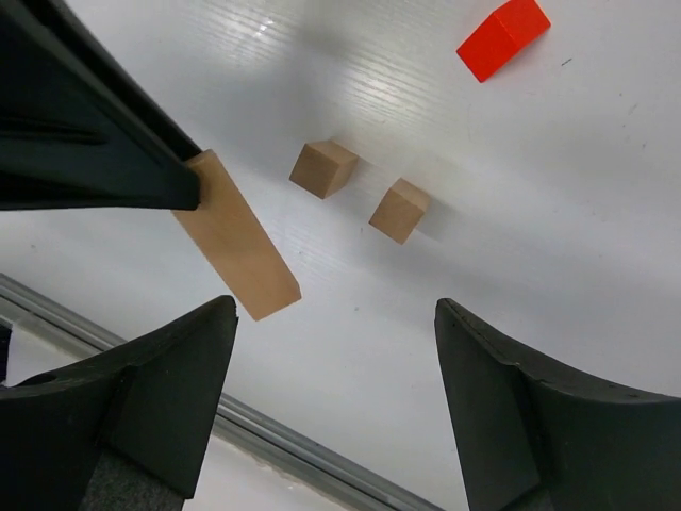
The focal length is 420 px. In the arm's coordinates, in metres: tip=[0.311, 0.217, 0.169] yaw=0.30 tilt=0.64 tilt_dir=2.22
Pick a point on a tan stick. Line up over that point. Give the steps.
Tan stick: pixel (236, 236)
Where the gripper would land: (384, 239)
Gap right in the picture ≈ -0.044 m
Gap up in the picture ≈ 0.019 m
Picture right, in the arm's axes = (cos(yaw), sin(yaw)) = (cos(0.30), sin(0.30)) = (0.955, 0.296)
Picture up, in the arm's axes = (-sin(yaw), cos(yaw)) = (-0.296, 0.955)
Move = gap right × picture right + gap up × picture up = -0.044 × (0.955, 0.296) + 0.019 × (-0.296, 0.955) = (-0.048, 0.005) m
Target = tip + move = (0.311, 0.217) + (-0.048, 0.005) = (0.263, 0.222) m
Length of the move = √((-0.048)² + 0.005²) = 0.048 m
Lined up before moving (within 0.02 m)? 0.048 ≥ 0.02, so no
